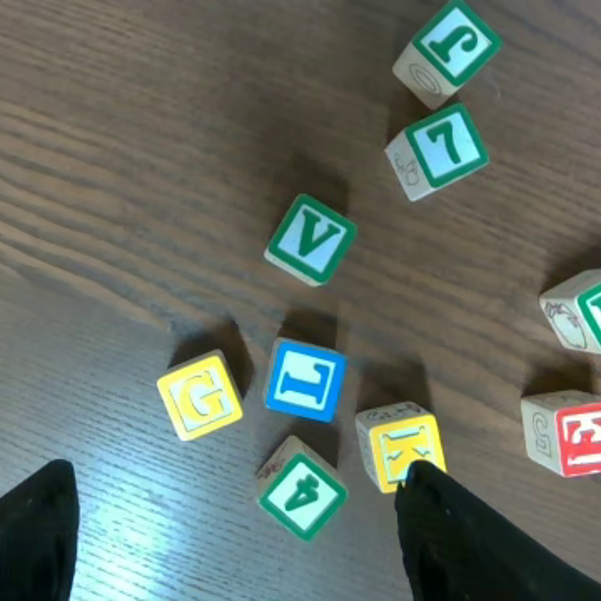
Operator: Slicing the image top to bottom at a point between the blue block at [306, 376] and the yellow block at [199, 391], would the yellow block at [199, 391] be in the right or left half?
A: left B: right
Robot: A
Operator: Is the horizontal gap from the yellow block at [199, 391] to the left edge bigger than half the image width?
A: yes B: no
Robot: B
